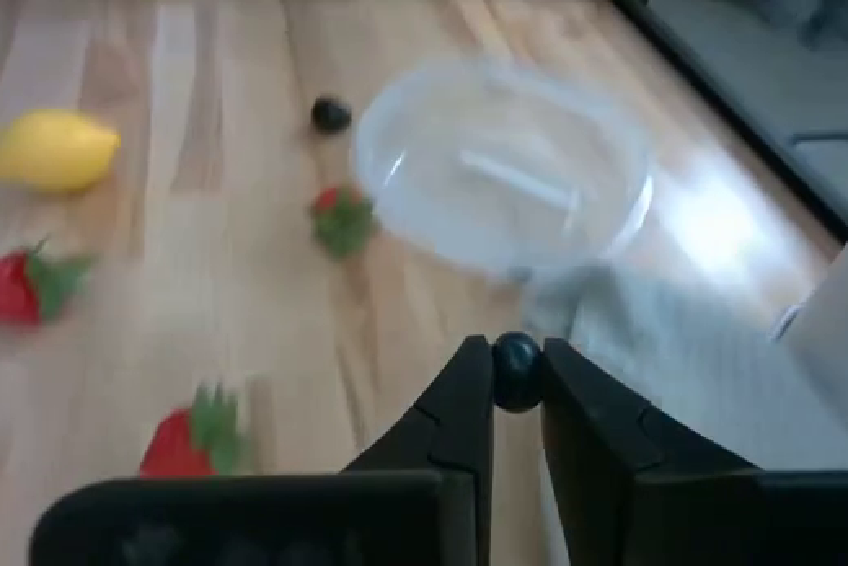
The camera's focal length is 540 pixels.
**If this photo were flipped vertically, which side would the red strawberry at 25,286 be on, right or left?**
left

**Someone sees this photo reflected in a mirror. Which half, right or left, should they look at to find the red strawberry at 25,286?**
right

